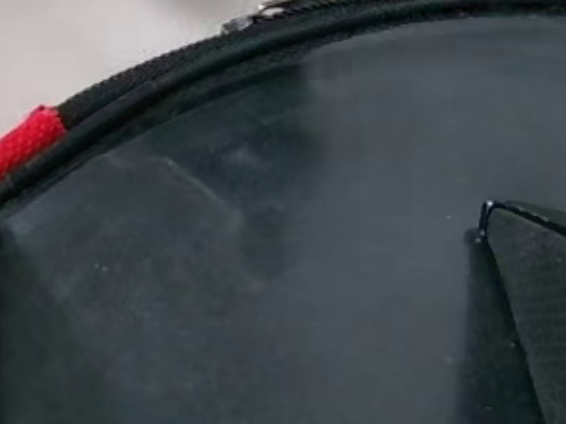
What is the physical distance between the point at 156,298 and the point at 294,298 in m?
0.02

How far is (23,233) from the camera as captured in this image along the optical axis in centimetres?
10.0

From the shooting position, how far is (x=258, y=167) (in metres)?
0.11

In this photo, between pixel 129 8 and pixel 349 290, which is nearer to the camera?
pixel 349 290

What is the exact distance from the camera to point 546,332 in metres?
0.09

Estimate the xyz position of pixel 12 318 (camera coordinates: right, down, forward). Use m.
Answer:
(-0.035, 0.014, 0.094)

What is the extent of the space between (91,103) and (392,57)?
0.05m

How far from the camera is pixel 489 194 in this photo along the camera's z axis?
0.12m

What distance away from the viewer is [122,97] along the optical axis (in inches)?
4.27

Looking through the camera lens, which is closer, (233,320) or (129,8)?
(233,320)

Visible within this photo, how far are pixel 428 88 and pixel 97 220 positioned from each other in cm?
5.7

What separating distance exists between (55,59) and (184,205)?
47mm

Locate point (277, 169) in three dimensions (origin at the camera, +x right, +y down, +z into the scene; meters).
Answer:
(-0.001, -0.006, 0.114)

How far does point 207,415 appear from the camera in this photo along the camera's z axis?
0.305 ft

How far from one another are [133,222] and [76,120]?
0.02 m

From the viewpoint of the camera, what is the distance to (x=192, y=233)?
4.14 inches

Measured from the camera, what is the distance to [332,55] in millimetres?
122

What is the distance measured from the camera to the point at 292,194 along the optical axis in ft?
0.37

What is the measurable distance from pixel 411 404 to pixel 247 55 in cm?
5.5

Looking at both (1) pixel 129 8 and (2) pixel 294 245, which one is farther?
(1) pixel 129 8

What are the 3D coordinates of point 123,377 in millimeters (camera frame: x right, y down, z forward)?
(-20, 21, 92)
